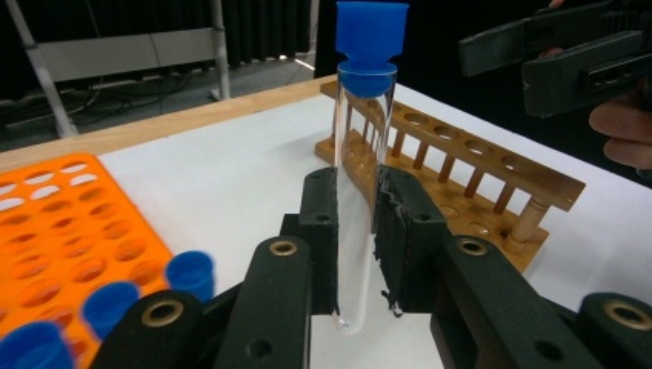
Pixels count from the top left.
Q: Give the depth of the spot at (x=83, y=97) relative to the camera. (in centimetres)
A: Its depth is about 174.4 centimetres.
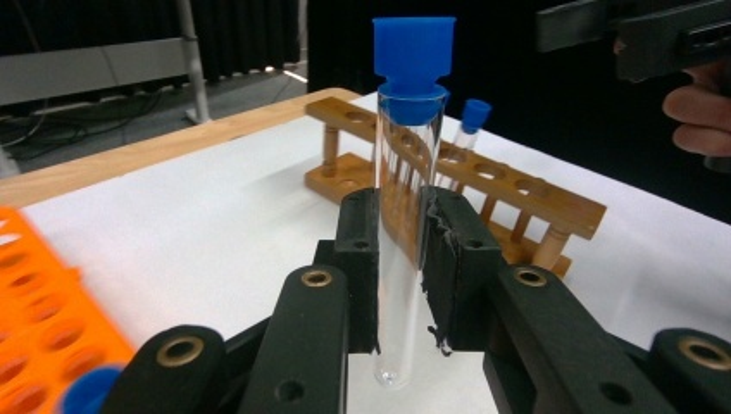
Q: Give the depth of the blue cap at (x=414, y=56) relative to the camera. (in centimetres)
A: Its depth is about 6.4 centimetres.
